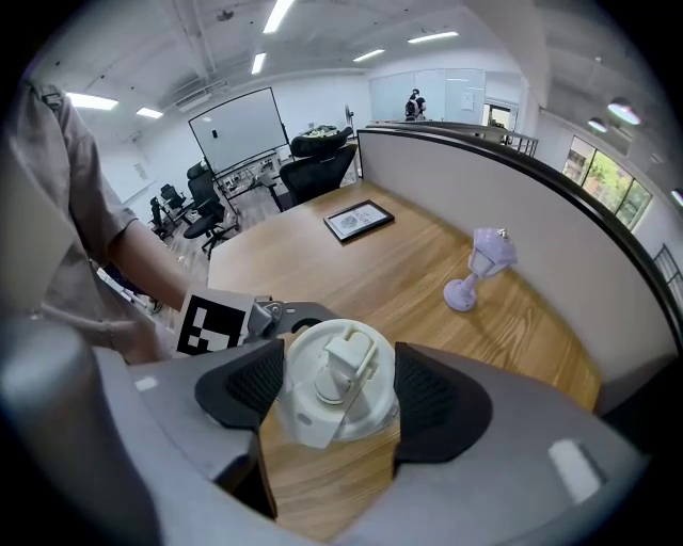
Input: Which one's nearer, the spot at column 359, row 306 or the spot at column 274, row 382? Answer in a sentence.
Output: When the spot at column 359, row 306 and the spot at column 274, row 382 are compared by distance to the camera, the closer is the spot at column 274, row 382.
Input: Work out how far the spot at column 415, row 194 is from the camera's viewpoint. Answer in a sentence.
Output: From where the picture was taken, the spot at column 415, row 194 is about 55.1 centimetres away.
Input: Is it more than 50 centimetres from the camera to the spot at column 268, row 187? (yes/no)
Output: Yes.
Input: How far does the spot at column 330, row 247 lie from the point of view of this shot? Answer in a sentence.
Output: The spot at column 330, row 247 lies at roughly 48.4 centimetres from the camera.
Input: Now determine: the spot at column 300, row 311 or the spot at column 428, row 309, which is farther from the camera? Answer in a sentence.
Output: In this photo, of the spot at column 300, row 311 and the spot at column 428, row 309, the more distant one is the spot at column 428, row 309.
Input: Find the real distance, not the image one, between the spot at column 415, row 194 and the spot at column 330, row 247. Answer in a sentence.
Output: distance from the spot at column 415, row 194 to the spot at column 330, row 247 is roughly 38.9 centimetres
